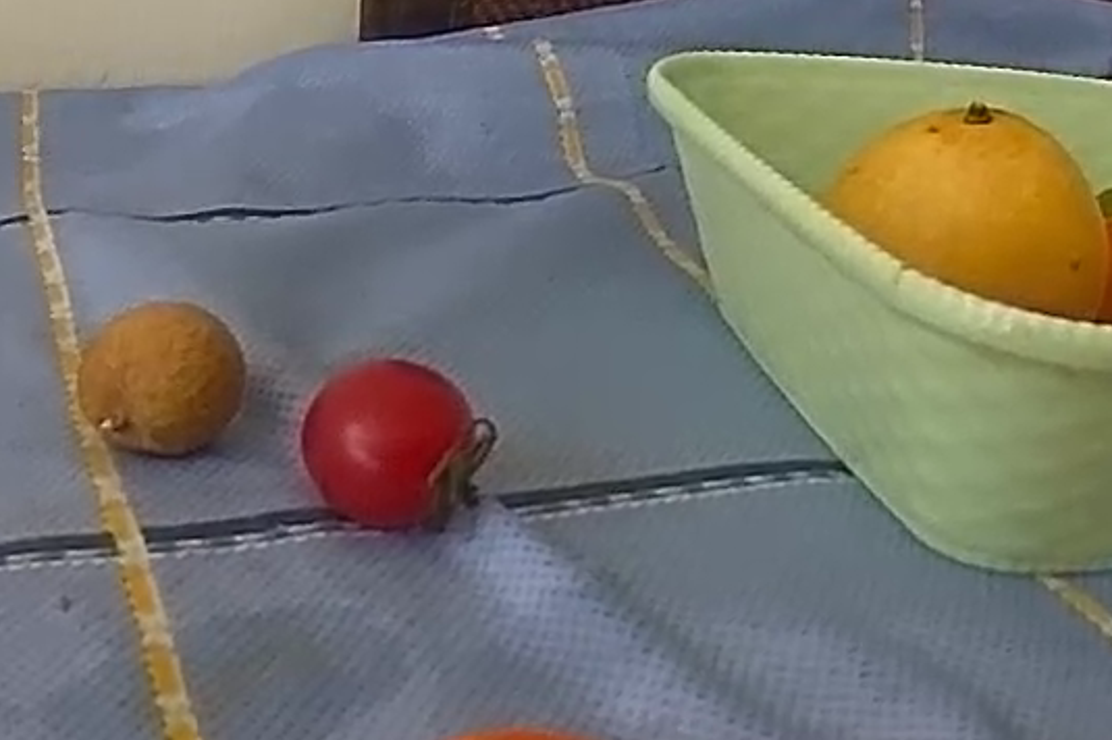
For the log: distance between the brown fruit at (x=161, y=375) and the red fruit at (x=389, y=443)? 4.5 centimeters.
What's the minimum gripper opening that fits around the brown fruit at (x=161, y=375)? 3.0 centimeters.
I'm about to grab the red fruit at (x=389, y=443). How wide is it? 3.0 centimeters.
